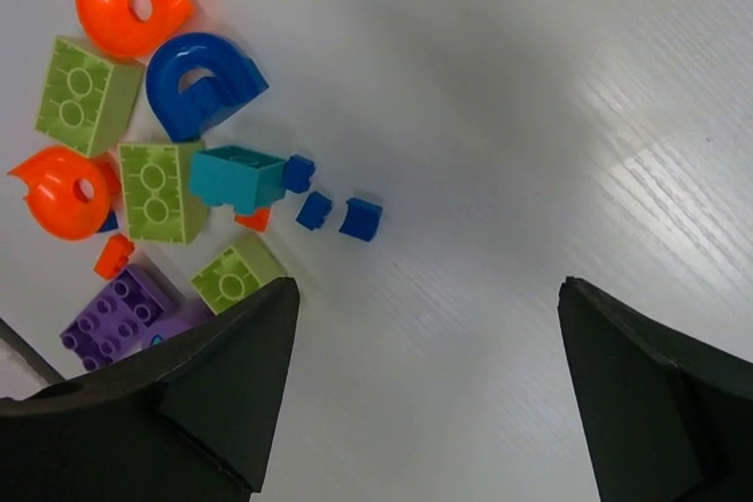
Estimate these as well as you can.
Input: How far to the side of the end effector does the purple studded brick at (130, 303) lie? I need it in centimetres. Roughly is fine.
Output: left by 15 cm
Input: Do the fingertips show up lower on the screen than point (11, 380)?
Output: no
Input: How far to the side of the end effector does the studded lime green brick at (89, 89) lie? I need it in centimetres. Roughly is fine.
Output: left by 16 cm
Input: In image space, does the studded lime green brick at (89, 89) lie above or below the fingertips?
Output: above
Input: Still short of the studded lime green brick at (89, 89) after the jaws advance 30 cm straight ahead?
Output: no
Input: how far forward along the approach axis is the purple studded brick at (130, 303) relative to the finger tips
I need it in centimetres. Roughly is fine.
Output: 6 cm
